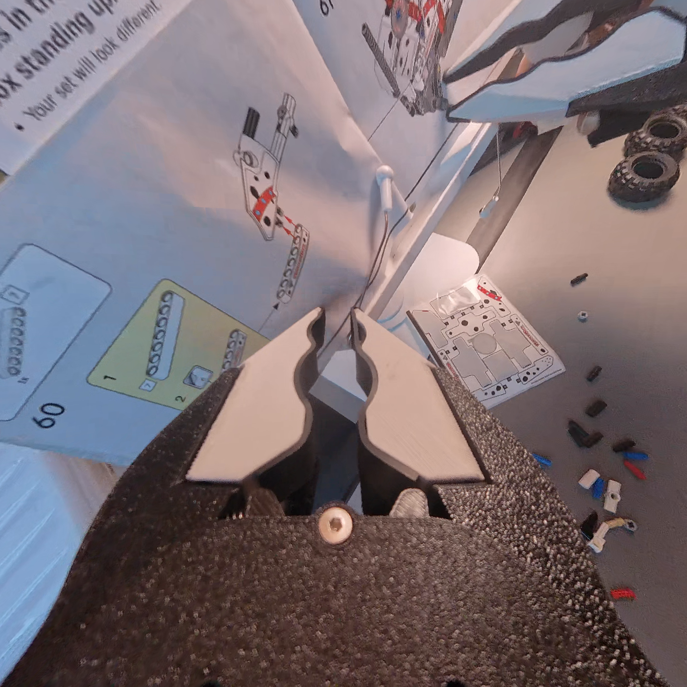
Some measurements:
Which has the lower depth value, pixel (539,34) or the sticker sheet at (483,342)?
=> pixel (539,34)
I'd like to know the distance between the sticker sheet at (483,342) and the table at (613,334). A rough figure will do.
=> approx. 119mm
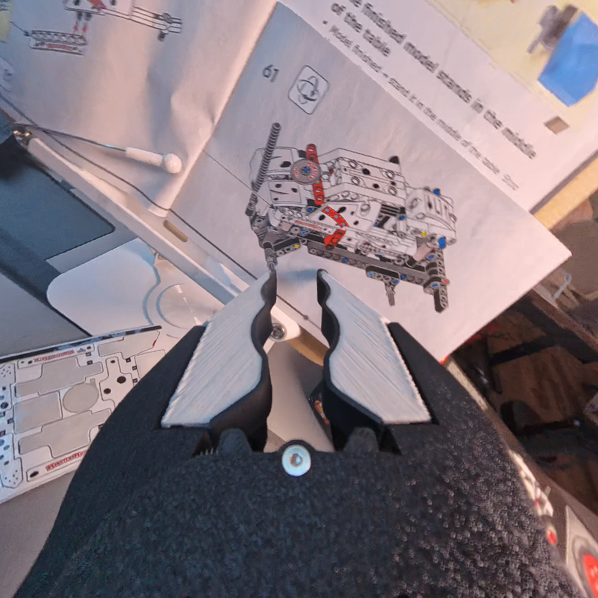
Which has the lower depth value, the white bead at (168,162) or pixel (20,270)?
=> the white bead at (168,162)
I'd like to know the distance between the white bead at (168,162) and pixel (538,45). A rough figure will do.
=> approx. 185mm
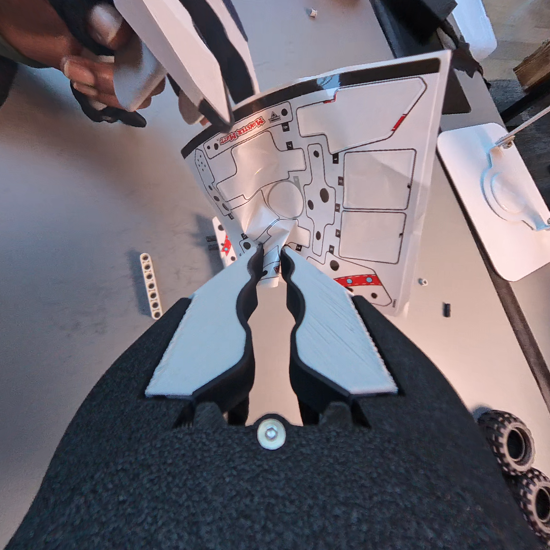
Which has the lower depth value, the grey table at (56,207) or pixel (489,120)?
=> the grey table at (56,207)
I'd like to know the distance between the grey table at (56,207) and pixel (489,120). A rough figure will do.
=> approx. 587mm
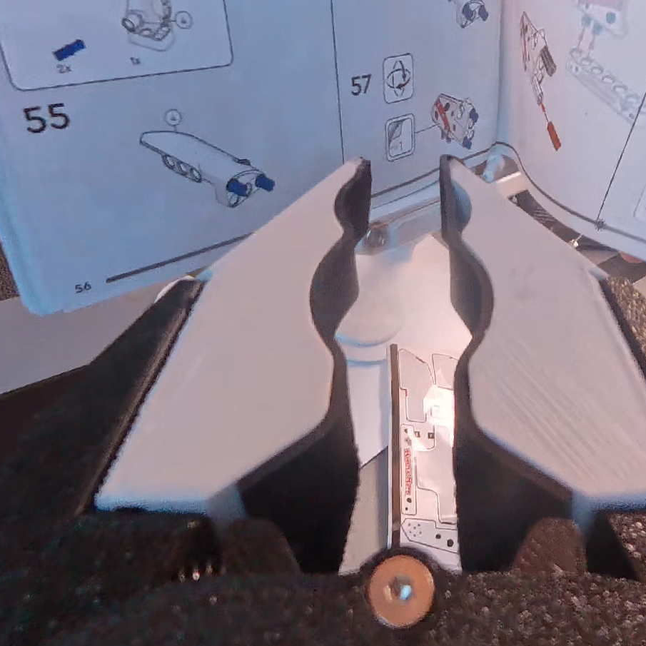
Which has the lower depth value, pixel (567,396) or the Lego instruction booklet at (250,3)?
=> pixel (567,396)
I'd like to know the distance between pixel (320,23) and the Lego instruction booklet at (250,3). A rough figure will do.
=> approx. 24mm
